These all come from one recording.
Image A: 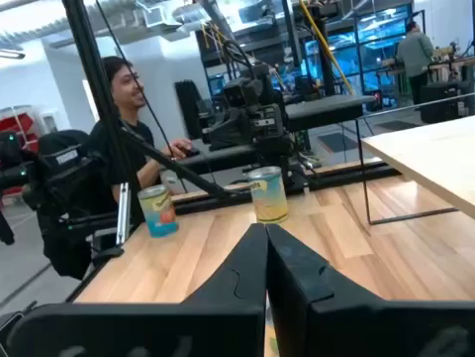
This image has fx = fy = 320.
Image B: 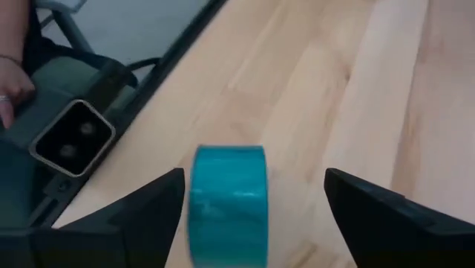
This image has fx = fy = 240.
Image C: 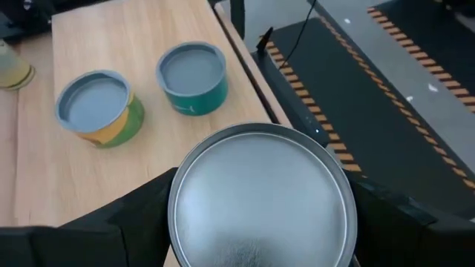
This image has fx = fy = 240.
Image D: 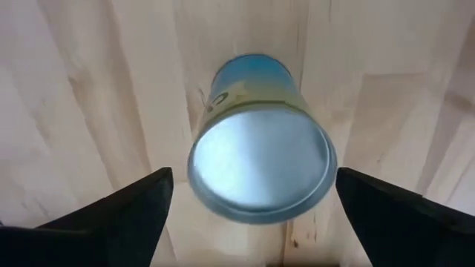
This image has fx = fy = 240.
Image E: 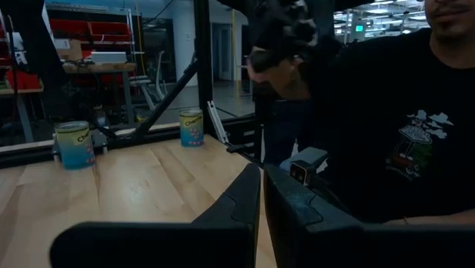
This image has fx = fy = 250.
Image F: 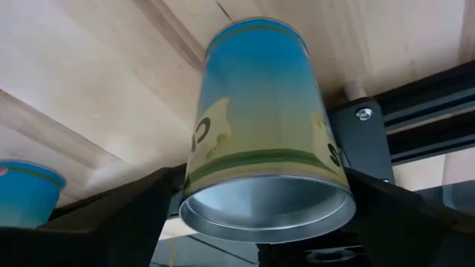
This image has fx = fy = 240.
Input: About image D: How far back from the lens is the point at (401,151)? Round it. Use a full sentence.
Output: The estimated depth of the point at (401,151) from the camera is 0.2m.
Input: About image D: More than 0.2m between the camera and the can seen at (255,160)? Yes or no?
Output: No.
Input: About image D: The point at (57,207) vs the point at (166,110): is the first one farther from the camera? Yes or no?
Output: Yes.
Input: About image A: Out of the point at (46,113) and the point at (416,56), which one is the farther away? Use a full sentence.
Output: Of the point at (46,113) and the point at (416,56), the one sitting further away is the point at (46,113).
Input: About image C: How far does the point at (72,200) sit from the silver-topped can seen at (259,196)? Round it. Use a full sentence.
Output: The silver-topped can seen at (259,196) and the point at (72,200) sit about 0.4m from each other.
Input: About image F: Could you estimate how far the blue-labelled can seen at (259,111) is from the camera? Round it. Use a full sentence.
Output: The estimated depth of the blue-labelled can seen at (259,111) from the camera is 0.1m.
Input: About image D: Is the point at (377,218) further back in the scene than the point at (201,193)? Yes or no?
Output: No.
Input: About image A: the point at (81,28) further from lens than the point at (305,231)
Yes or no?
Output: Yes.
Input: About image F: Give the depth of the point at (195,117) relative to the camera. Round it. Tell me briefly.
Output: From the lens, the point at (195,117) is about 0.2m away.
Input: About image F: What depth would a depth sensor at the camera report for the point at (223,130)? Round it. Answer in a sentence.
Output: The camera's distance to the point at (223,130) comes out to 0.1m.
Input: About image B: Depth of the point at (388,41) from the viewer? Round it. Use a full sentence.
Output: The camera sees the point at (388,41) at a depth of 0.2m.
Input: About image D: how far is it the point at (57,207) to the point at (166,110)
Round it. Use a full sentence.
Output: The segment joining the point at (57,207) and the point at (166,110) has a length of 0.2m.
